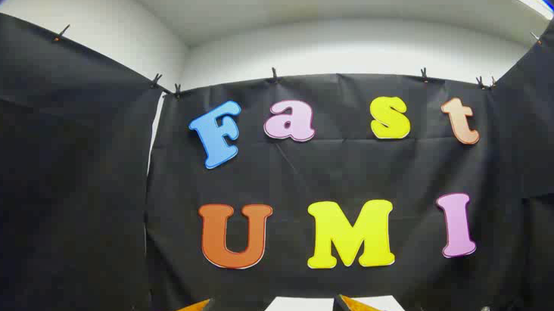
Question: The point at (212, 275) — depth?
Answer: 33.6 inches

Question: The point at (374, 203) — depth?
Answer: 35.4 inches

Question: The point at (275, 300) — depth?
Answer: 26.2 inches

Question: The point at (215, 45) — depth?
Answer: 85.7 inches

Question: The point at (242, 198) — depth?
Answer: 39.0 inches

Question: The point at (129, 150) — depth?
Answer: 39.5 inches

